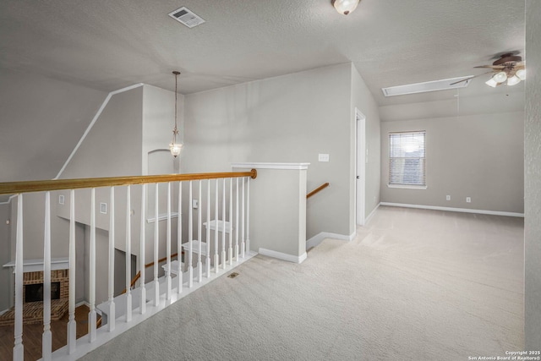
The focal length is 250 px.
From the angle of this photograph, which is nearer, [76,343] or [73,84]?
[76,343]

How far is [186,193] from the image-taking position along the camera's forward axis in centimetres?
577

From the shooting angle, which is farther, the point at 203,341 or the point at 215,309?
the point at 215,309

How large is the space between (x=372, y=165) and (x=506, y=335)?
405 cm

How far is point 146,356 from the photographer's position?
1426 millimetres

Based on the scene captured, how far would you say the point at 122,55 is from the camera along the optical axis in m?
3.41

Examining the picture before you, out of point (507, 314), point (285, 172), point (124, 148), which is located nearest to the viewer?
point (507, 314)

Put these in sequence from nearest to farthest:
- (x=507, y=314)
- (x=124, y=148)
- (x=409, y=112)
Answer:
(x=507, y=314)
(x=124, y=148)
(x=409, y=112)

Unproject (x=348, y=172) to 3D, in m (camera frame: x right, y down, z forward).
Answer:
(1.12, -0.12, 3.55)

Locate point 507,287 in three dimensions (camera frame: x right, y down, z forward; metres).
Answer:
(2.10, 0.95, 2.20)

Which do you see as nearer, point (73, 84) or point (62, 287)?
point (73, 84)

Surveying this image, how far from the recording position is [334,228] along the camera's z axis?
12.1ft

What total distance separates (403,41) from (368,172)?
249 centimetres

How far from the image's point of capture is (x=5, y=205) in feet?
19.9

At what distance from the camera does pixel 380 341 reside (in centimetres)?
157

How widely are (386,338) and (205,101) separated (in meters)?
4.90

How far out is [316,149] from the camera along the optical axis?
3797 millimetres

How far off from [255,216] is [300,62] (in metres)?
2.26

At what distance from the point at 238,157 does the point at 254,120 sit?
773 mm

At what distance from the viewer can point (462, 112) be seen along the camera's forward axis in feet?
18.5

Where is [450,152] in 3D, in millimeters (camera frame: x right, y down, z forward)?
(4308, -669, 5961)

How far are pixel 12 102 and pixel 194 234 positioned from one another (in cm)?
371

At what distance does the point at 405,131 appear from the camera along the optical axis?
6.42 meters
